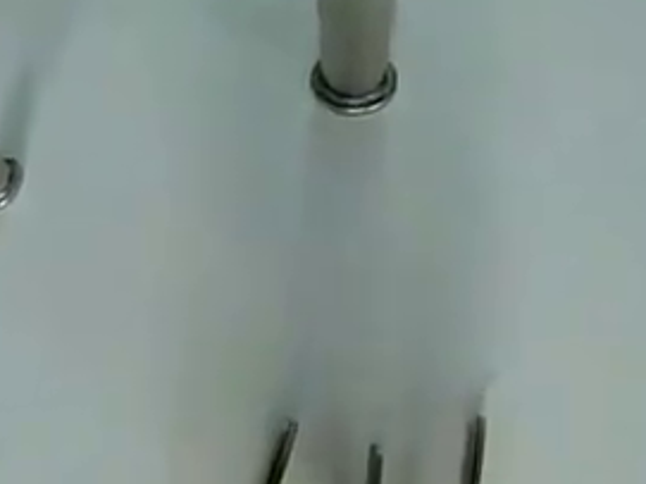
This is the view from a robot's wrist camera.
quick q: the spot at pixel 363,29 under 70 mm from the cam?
no
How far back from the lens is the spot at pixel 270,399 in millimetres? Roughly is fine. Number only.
125
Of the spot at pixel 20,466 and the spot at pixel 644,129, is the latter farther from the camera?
yes
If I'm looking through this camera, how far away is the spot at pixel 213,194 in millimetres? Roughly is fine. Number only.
145
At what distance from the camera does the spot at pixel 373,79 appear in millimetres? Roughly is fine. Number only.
144
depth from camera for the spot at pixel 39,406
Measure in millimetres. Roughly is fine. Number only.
126
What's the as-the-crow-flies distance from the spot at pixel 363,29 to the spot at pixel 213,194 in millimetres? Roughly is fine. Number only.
62
